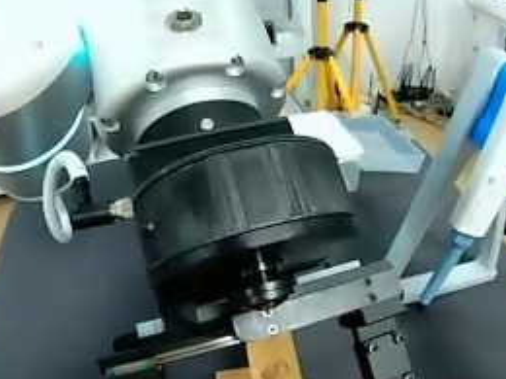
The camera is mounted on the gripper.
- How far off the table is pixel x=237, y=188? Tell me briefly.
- Its height is 29.0 cm.
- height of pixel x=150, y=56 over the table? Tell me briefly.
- Its height is 30.1 cm.
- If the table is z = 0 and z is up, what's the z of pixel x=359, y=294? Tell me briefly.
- It's 21.6 cm up.
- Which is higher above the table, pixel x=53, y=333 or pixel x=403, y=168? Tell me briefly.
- Pixel x=403, y=168 is higher.
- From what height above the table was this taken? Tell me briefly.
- It's 35.0 cm up.
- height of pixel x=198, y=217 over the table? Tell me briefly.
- It's 28.5 cm up.
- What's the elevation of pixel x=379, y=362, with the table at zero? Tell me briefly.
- Its height is 18.9 cm.
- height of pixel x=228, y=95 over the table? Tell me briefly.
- It's 27.8 cm up.
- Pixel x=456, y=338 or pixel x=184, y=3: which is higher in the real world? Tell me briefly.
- It's pixel x=184, y=3.
